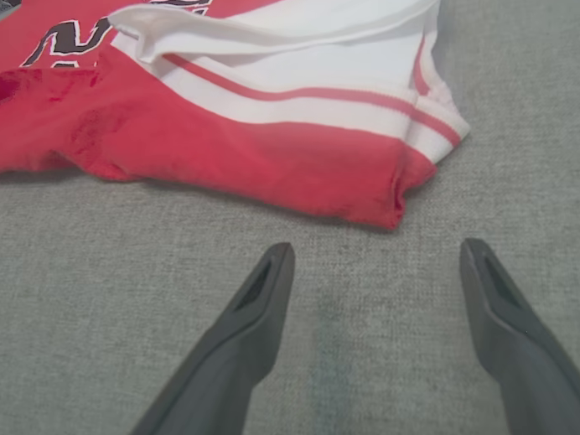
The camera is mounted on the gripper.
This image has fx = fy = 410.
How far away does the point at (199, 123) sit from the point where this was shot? ~15.0 centimetres.
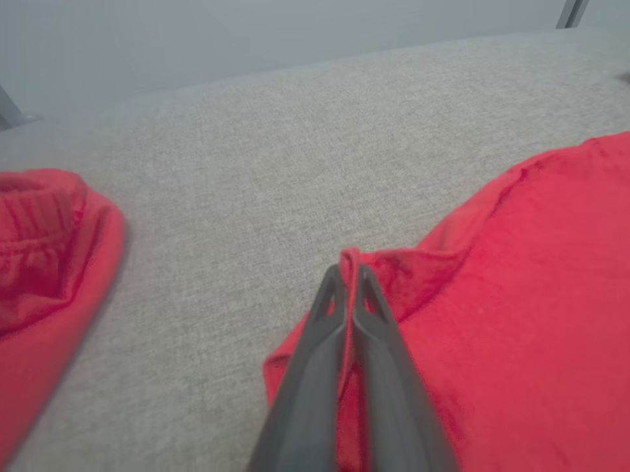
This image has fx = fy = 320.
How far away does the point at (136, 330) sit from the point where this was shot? ~11.6 centimetres.
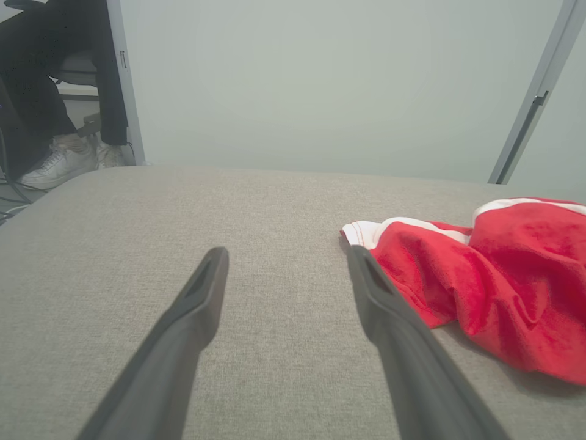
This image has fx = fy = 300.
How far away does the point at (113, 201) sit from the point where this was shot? ~36.9 centimetres.
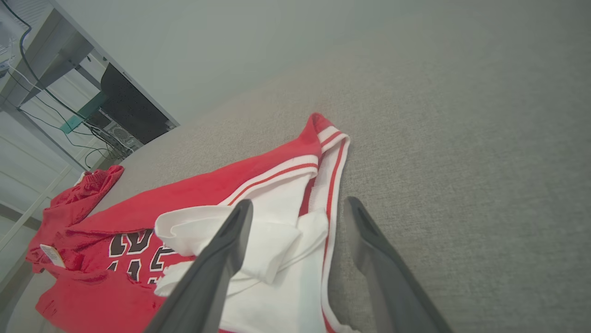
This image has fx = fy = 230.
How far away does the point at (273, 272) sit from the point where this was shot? ~12.7 centimetres.
